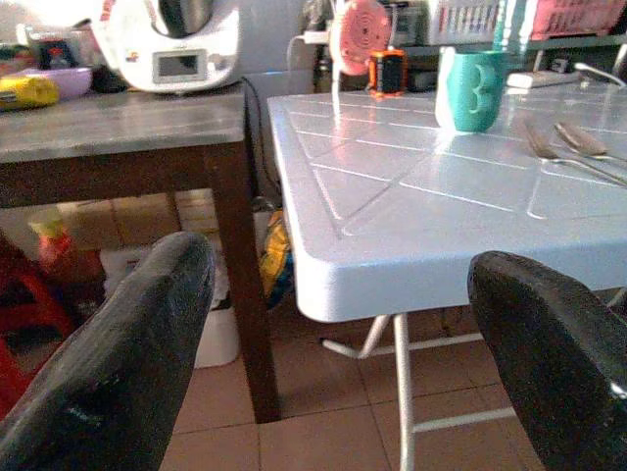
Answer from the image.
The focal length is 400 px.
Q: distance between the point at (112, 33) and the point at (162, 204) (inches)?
17.4in
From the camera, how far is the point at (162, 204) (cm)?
108.9cm
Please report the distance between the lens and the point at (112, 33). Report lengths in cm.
100.2cm
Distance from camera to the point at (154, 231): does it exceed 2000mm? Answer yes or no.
no
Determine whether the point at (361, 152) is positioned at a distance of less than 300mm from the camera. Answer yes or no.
no
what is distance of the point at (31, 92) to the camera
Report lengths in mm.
821mm
